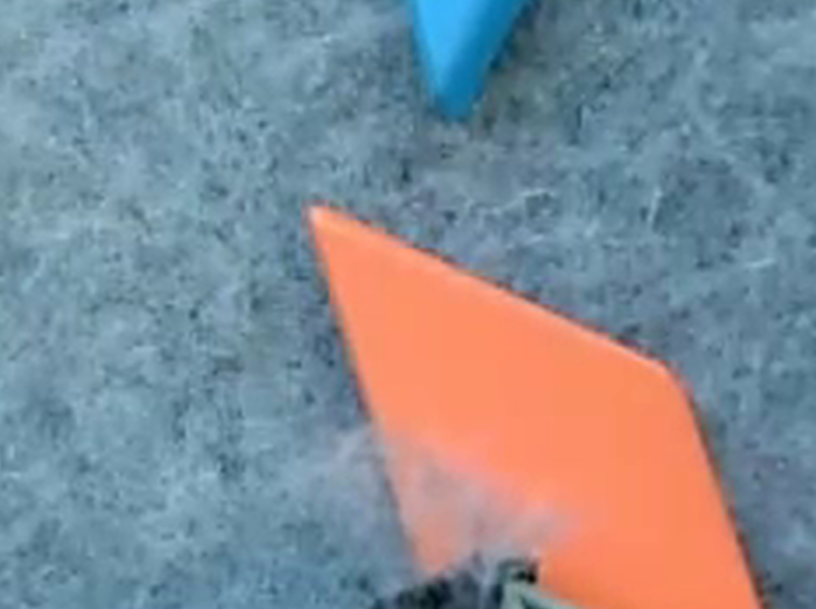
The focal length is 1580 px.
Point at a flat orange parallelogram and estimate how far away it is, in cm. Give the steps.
Location: (555, 435)
Edge pixels: (522, 542), (625, 347)
Size in pixels = sqrt((625 - 522)**2 + (542 - 347)**2) = 221 px
True size ~ 1.8 cm
Distance = focal length * true size / size in pixels = 1580 * 1.8 / 221 = 12.9 cm
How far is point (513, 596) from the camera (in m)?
0.119
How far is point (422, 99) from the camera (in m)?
0.142
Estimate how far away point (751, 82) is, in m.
0.137
